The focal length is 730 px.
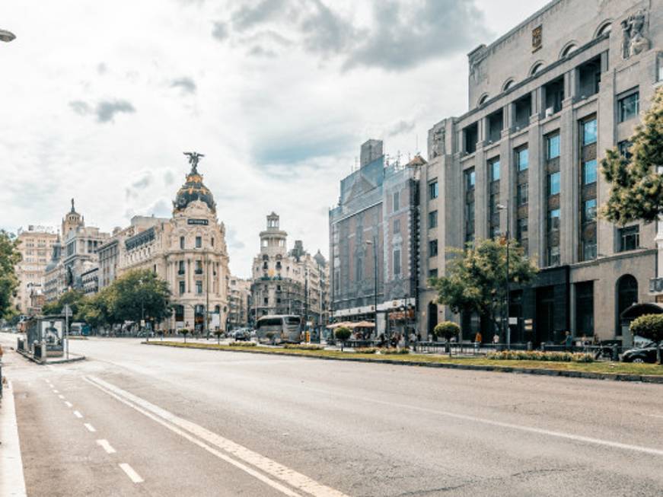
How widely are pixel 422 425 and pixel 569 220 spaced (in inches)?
1625

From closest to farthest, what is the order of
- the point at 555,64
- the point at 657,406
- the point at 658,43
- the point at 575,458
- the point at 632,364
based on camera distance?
1. the point at 575,458
2. the point at 657,406
3. the point at 632,364
4. the point at 658,43
5. the point at 555,64

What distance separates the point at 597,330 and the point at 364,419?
1455 inches

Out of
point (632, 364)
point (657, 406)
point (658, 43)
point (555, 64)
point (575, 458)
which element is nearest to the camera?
point (575, 458)

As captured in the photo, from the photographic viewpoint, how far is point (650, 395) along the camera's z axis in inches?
666

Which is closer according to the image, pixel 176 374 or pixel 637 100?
pixel 176 374

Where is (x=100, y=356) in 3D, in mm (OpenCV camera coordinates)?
(-15922, 7437, 49938)

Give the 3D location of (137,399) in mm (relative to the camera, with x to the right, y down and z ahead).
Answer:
(-5224, 4056, 19531)

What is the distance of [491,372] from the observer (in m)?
27.6

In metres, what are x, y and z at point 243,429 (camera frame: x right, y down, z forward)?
(-1.55, 3.20, 12.81)

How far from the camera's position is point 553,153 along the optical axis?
53.8 m

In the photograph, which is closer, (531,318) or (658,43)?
(658,43)

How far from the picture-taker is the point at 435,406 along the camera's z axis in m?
15.2

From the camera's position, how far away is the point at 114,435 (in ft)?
42.4

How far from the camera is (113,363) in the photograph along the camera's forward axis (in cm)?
4084

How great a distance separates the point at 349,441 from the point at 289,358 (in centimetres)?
3141

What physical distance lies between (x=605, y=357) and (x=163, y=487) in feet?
105

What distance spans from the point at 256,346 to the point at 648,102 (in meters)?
35.8

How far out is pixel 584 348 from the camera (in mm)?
37906

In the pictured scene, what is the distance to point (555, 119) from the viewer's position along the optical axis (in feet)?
174

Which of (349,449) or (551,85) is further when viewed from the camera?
(551,85)

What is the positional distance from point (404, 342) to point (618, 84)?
23.0 m

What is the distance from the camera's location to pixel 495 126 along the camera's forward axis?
2499 inches
